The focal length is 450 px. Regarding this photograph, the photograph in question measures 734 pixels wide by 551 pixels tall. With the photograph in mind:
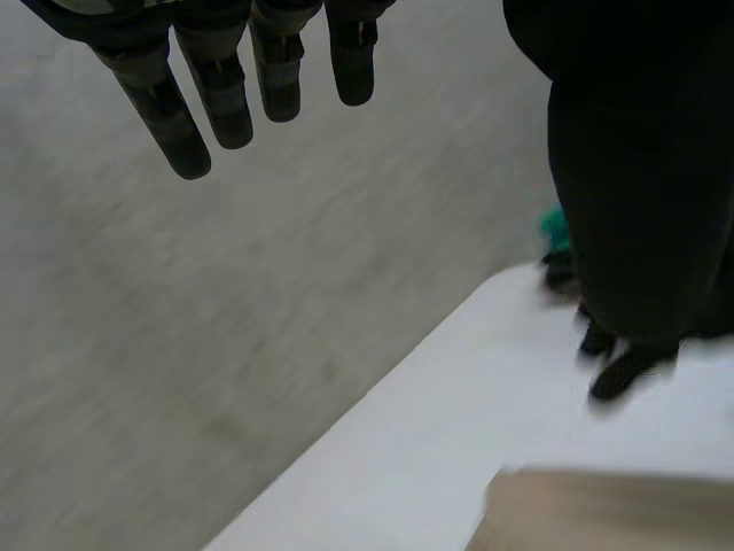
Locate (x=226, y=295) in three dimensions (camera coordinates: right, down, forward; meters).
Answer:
(-0.201, 0.023, 0.639)

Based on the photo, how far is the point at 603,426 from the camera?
386 millimetres

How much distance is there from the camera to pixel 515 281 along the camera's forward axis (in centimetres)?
83.0

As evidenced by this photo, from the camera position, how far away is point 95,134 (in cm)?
57.7

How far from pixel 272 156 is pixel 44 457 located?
495 mm

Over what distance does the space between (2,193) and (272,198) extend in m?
0.332

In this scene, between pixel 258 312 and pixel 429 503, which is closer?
pixel 429 503

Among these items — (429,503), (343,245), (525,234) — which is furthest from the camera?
(525,234)

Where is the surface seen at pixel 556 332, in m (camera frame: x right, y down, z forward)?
(0.242, 0.068, 0.576)

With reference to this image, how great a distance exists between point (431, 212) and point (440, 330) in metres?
0.234

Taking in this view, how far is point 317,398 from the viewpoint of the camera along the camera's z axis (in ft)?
2.268

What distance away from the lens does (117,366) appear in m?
0.550

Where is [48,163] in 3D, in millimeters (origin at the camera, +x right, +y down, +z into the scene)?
(-389, -141, 543)

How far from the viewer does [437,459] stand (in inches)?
18.44

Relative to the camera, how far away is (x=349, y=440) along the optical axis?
62.0 cm

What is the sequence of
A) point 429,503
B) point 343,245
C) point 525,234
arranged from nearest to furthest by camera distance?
point 429,503
point 343,245
point 525,234

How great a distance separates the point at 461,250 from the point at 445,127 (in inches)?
10.46

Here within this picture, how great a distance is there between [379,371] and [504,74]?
0.808m

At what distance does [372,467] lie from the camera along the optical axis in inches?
20.56

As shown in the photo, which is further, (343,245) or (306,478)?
(343,245)

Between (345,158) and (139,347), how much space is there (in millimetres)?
451

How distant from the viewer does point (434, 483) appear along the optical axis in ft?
1.430

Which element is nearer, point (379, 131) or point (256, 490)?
point (256, 490)
